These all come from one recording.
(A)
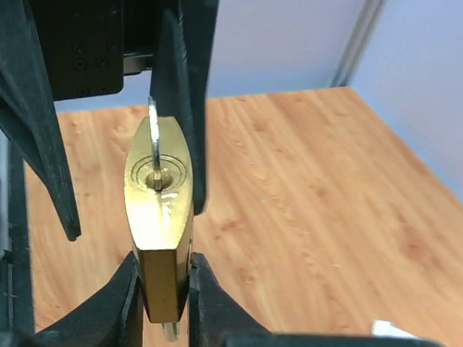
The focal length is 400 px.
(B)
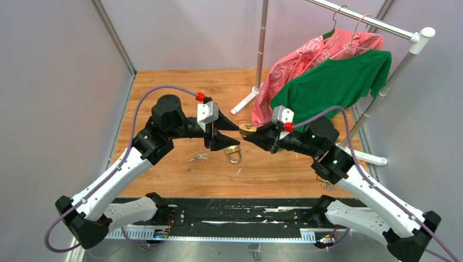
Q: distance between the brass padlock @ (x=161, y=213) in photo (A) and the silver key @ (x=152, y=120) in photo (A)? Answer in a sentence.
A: The real-world distance between the brass padlock @ (x=161, y=213) in photo (A) and the silver key @ (x=152, y=120) in photo (A) is approximately 0.9 inches.
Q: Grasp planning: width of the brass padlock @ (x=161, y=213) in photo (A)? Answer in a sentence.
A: Side to side, the width of the brass padlock @ (x=161, y=213) in photo (A) is about 0.6 inches.
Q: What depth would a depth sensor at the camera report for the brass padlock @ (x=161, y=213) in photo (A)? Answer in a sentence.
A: The camera's distance to the brass padlock @ (x=161, y=213) in photo (A) comes out to 3.7 inches.
